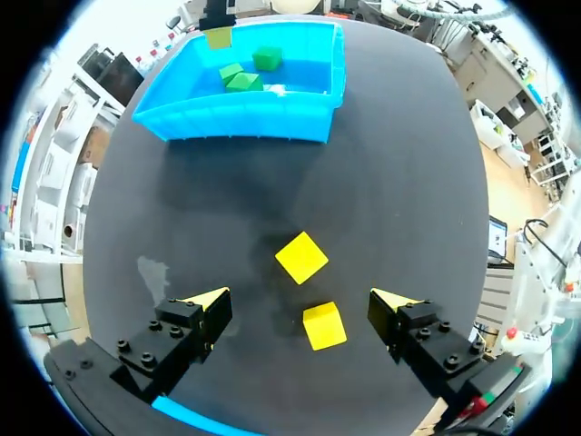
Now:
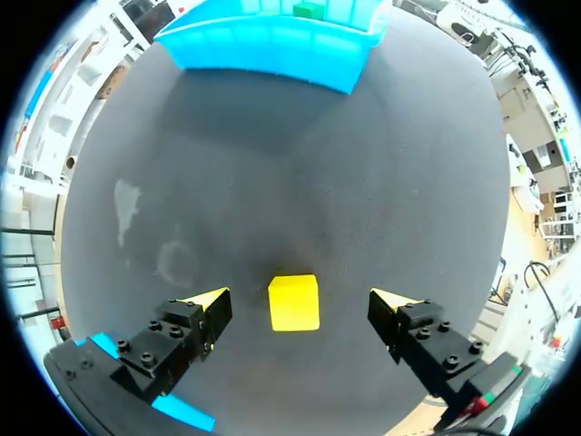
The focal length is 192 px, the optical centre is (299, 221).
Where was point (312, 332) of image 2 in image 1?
[342, 344]
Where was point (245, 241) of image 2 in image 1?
[273, 289]
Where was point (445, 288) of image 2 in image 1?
[441, 280]
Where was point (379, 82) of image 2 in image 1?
[348, 118]
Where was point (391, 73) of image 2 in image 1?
[356, 103]
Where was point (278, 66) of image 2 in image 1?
[257, 130]
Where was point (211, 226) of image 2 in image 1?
[242, 284]
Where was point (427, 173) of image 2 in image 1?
[404, 194]
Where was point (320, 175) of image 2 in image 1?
[318, 224]
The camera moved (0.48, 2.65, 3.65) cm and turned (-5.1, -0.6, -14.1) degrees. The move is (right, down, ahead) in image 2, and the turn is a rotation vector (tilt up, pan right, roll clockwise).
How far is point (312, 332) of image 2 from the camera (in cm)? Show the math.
Match in image 1: (342, 344)
Lens distortion: too large to triangulate
Depth by eye ~ 13.5 cm
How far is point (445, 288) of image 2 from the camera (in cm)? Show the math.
Match in image 1: (441, 280)
Lens distortion: too large to triangulate
Depth by eye ~ 13.4 cm
